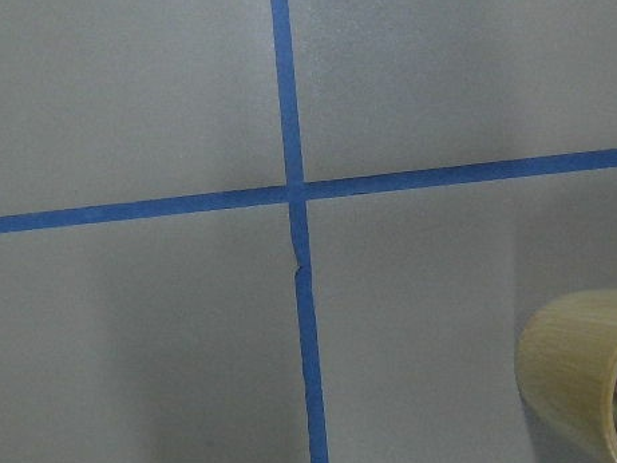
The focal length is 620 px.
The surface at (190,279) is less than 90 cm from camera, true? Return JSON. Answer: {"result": true}
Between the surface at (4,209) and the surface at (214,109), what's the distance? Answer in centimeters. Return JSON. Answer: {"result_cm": 14.0}
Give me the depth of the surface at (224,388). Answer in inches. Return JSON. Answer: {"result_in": 13.9}
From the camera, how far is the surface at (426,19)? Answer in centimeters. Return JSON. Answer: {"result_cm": 35.6}
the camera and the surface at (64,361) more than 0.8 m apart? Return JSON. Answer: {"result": false}
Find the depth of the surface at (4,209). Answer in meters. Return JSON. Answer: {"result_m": 0.372}
